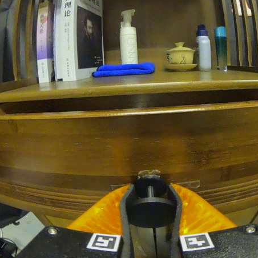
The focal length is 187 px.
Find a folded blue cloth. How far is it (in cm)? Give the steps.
Location: (123, 69)
Edges: (95, 71), (155, 67)
Span in pixels = √((155 − 95)² + (71 − 67)²) = 60 px
True span ≈ 14.0 cm
Depth = focal length × true span ÷ span in pixels = 187 × 14.0 ÷ 60 = 43.6 cm
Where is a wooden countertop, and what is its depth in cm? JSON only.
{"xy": [145, 84], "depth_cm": 23.2}
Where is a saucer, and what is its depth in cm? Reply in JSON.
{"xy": [181, 68], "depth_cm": 44.5}
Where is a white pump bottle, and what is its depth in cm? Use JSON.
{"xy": [128, 38], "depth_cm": 43.5}
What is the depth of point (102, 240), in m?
0.064
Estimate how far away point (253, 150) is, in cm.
14.4
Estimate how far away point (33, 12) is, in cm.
32.1
